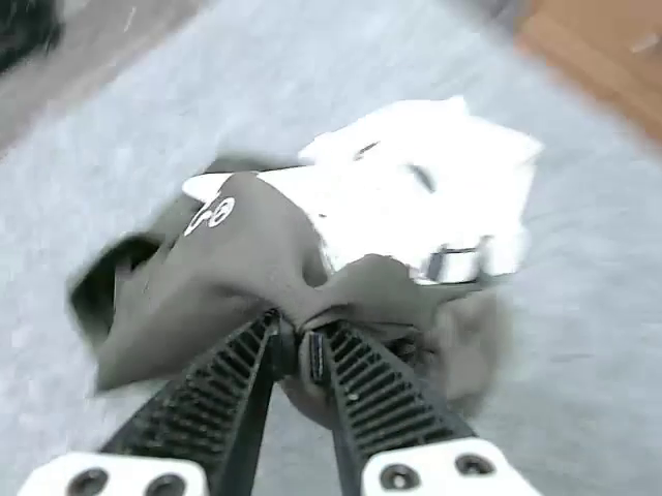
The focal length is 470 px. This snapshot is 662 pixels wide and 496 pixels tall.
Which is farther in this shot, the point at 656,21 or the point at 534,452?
the point at 656,21

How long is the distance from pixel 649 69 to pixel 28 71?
57.46 inches

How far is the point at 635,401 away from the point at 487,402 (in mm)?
92

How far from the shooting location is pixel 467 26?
380 mm

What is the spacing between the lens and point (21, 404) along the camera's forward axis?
0.298m

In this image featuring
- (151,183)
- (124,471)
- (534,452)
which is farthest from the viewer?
(151,183)

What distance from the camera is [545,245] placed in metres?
0.321

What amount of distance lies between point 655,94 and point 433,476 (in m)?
1.011

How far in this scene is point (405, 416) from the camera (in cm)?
8.8

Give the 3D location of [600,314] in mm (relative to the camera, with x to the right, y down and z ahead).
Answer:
(182, 47, 306)

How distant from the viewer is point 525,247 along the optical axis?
32.1 cm

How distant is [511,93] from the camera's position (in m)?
0.358

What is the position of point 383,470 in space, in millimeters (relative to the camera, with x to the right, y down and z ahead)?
(10, 35, 72)

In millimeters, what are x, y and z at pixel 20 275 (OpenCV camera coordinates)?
(-207, 23, 327)

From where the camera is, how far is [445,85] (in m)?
0.363

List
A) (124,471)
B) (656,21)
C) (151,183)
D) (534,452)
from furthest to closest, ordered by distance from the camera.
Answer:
(656,21), (151,183), (534,452), (124,471)

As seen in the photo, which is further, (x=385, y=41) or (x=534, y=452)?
(x=385, y=41)

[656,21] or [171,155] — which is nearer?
[171,155]

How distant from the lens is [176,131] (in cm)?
36.2

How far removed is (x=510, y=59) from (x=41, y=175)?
14.44 inches

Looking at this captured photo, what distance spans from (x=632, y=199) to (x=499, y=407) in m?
0.172

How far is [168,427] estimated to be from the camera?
0.281 feet

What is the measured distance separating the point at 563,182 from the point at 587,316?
9.5 centimetres
